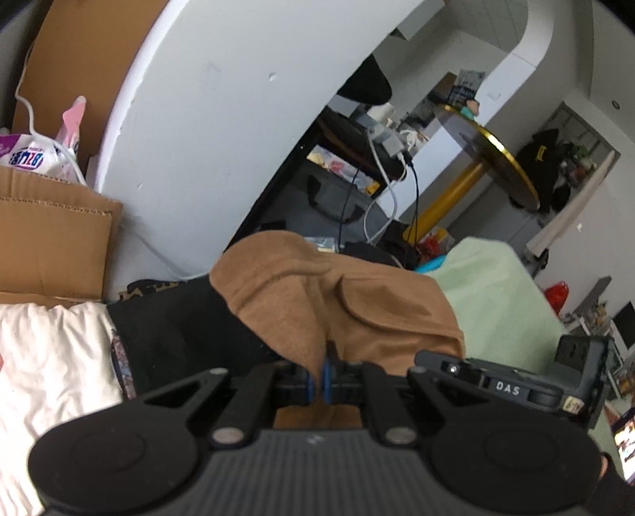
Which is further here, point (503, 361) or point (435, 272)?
point (435, 272)

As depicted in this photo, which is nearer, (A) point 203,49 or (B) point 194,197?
(A) point 203,49

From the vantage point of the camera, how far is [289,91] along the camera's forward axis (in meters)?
0.316

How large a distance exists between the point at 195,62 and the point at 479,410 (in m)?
0.368

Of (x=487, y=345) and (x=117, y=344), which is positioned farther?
(x=487, y=345)

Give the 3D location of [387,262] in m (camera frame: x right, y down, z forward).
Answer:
(0.162, -0.035, 0.633)

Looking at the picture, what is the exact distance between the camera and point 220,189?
392mm

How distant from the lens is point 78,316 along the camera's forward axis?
0.328 meters

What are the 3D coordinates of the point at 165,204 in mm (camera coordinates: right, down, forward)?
(-214, -105, 367)

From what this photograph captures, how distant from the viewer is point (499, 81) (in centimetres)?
133.9

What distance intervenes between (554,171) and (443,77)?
1502mm

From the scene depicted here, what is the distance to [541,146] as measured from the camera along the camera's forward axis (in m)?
1.741

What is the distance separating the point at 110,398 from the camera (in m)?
0.293

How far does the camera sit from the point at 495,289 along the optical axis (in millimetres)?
326

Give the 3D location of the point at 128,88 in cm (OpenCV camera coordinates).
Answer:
(-25.3, -25.6, 26.9)

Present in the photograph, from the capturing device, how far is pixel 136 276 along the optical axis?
16.61 inches

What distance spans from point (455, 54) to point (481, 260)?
124.35 inches

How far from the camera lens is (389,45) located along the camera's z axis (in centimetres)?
229.1

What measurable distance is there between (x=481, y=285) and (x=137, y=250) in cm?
50.2

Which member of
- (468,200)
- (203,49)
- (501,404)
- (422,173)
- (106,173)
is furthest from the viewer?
(468,200)

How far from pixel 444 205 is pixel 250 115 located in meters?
0.899

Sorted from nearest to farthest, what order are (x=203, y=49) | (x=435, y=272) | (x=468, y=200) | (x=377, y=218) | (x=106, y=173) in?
(x=203, y=49)
(x=106, y=173)
(x=435, y=272)
(x=377, y=218)
(x=468, y=200)
